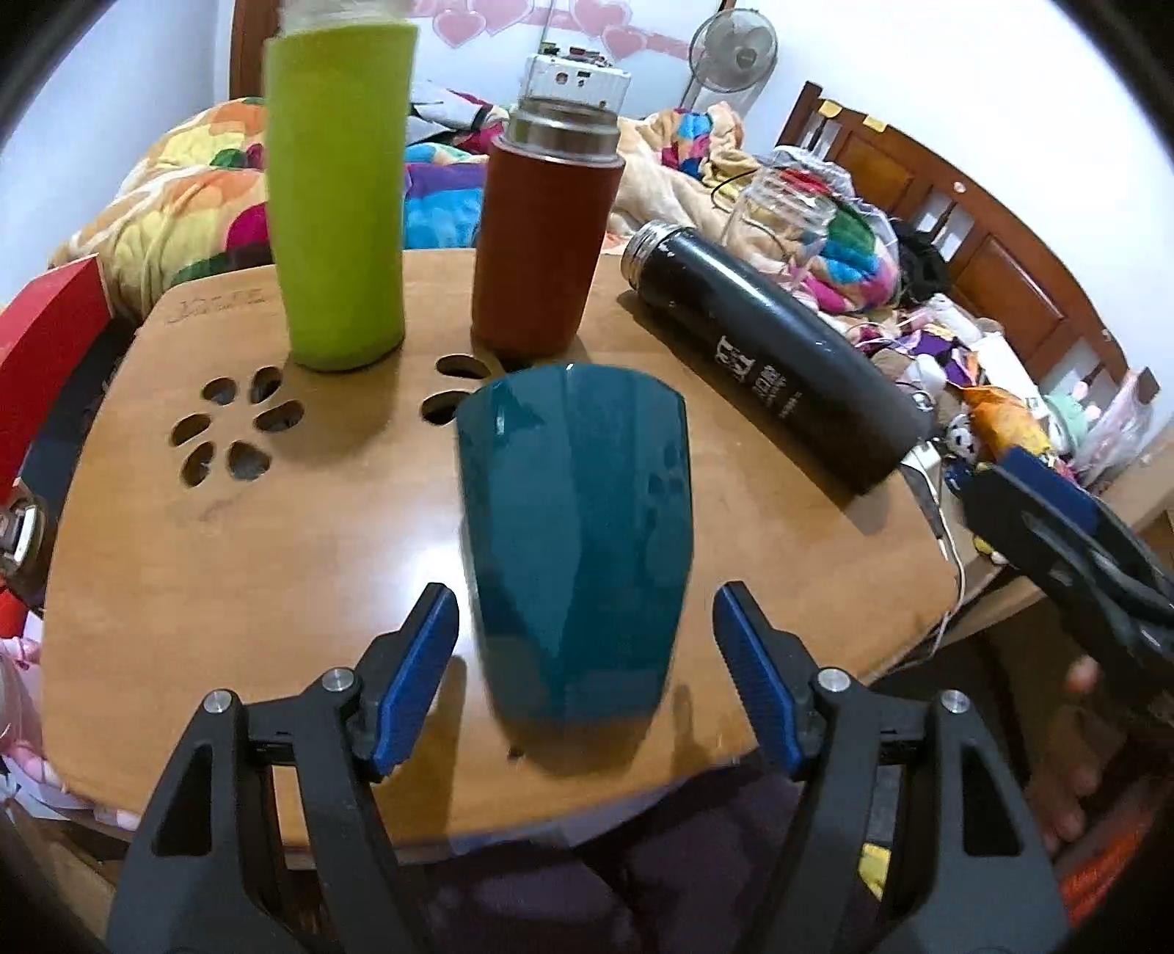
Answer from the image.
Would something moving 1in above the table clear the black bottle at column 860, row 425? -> No
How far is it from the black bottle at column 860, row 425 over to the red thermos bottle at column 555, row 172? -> I'd say 7.6in.
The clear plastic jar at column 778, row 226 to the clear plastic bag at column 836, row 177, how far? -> approx 27.9in
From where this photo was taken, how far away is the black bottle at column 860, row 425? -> That's 8.2in.
